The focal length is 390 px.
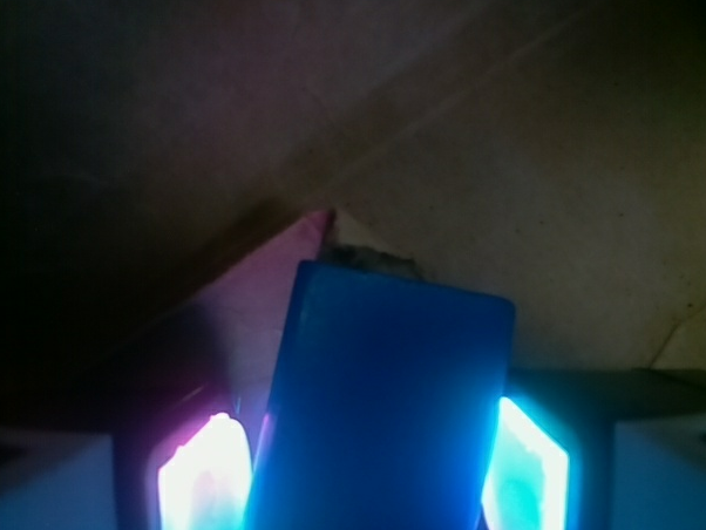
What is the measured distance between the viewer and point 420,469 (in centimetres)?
6.3

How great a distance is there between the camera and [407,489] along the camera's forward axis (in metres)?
0.062

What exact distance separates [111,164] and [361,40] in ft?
0.195

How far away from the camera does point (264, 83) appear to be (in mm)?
81

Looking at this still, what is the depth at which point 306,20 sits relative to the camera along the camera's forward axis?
0.082 m

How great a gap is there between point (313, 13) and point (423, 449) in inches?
3.52

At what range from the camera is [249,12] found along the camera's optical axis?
8.2 centimetres

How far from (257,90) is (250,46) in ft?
0.034

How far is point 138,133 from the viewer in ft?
0.262

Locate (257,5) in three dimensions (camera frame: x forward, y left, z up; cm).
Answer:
(8.2, 2.1, 5.7)

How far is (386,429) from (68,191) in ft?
0.266

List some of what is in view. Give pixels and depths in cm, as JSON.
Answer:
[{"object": "blue block", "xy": [381, 421], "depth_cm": 6.3}]

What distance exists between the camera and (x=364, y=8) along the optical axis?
0.270ft

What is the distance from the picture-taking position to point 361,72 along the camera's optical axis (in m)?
0.081

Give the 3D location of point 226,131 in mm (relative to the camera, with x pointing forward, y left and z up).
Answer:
(80, 26, 28)
